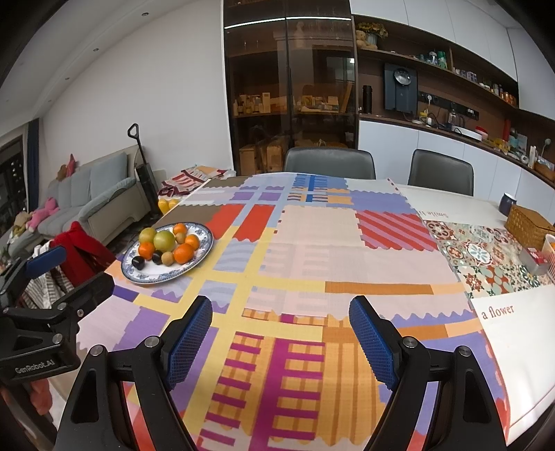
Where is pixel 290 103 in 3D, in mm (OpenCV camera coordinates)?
(59, -848, 1140)

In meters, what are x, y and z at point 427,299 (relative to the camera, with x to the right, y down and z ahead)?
(0.241, 0.098, 0.283)

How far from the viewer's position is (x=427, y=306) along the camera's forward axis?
10.66 inches

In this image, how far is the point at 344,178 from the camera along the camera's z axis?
77.1 centimetres

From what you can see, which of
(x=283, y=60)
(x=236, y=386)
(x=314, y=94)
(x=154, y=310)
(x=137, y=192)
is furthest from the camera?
(x=137, y=192)

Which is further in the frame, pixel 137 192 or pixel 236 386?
pixel 137 192

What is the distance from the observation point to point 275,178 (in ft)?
2.585

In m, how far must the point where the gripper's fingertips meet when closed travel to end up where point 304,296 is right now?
0.197

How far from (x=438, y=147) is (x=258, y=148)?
1.246 meters

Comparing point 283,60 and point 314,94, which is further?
point 314,94

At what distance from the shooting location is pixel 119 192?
1.559 metres

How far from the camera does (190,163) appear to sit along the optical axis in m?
1.793

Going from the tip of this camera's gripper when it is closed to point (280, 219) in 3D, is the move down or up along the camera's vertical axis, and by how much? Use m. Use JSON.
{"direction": "up", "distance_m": 0.086}

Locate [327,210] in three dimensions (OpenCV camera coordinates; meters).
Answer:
(0.123, -0.076, 0.550)

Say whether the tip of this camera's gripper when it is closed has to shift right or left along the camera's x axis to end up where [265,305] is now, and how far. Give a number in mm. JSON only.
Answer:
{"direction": "left", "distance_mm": 24}

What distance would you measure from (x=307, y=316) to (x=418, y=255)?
0.273 meters

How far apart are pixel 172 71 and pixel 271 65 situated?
1.015 m

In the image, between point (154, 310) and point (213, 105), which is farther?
point (213, 105)

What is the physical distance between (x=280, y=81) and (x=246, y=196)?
3.339 feet

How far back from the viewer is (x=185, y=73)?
130.5 cm

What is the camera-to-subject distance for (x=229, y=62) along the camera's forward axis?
1.027 meters

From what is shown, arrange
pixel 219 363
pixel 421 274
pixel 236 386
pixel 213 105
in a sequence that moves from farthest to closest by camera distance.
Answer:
1. pixel 213 105
2. pixel 421 274
3. pixel 219 363
4. pixel 236 386

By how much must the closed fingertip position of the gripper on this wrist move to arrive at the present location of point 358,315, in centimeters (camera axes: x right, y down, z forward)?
(4.0, 0.3, -2.7)

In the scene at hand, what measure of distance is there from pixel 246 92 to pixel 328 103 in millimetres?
560

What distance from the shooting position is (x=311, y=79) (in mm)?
1083

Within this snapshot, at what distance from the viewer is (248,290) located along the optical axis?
33.0 cm

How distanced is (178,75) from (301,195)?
1.776m
